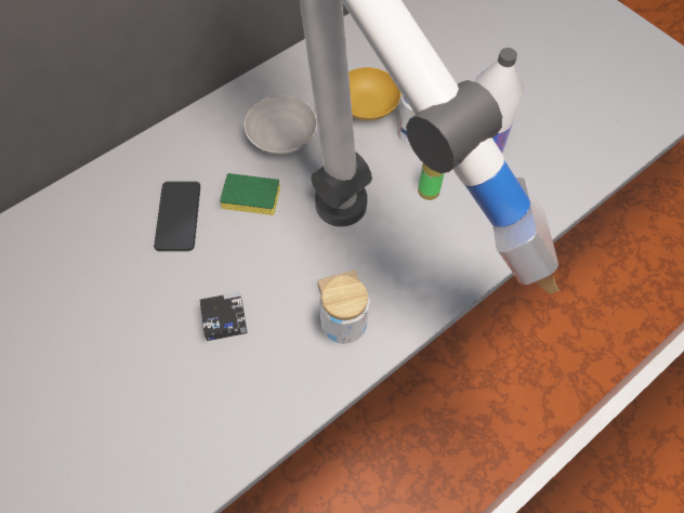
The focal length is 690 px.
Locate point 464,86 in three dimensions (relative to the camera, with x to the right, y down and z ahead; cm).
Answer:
(14.6, -20.3, 82.1)

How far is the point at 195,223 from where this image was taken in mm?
1351

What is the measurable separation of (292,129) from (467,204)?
402mm

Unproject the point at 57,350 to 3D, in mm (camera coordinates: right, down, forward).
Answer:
(-506, 167, 1230)

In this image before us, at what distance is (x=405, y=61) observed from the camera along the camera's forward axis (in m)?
0.817

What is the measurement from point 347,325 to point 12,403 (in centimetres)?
59.1

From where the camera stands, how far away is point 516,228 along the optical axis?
867 mm

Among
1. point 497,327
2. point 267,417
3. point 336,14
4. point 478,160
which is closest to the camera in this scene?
point 478,160

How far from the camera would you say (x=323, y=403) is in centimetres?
118.7

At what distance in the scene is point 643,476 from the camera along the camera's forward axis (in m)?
1.870

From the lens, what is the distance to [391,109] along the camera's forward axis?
1.452 m

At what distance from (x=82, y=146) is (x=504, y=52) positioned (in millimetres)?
843

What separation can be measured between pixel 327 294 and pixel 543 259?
41.8 centimetres

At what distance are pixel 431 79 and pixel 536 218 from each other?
224mm

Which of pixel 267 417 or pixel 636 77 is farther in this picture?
pixel 636 77

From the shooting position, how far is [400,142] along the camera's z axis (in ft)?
4.798

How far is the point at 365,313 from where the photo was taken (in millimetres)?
1167

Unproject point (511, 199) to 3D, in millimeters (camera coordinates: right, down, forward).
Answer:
(211, -71, 859)

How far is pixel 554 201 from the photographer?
1.392 meters

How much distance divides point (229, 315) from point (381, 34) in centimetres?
60.3

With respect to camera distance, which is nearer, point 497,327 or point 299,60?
point 299,60

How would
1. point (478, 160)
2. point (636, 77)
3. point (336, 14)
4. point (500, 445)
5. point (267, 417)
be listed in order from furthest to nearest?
point (500, 445) > point (636, 77) > point (267, 417) > point (336, 14) > point (478, 160)
